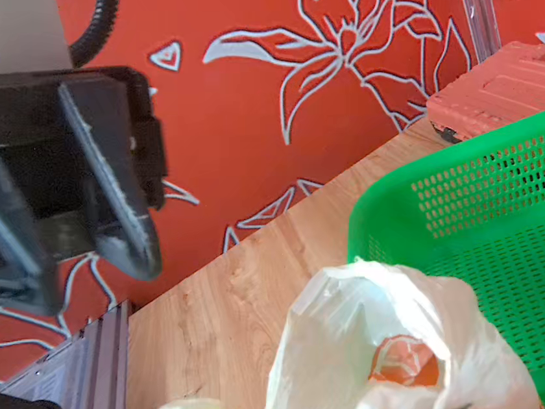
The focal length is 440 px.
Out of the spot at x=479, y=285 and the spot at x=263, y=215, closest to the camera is the spot at x=479, y=285.
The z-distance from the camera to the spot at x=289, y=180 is 77 cm.
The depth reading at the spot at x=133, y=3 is 62 cm.
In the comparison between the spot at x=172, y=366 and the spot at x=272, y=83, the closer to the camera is the spot at x=172, y=366.
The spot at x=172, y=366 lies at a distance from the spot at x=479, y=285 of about 38 cm.
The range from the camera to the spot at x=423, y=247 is 46 cm.
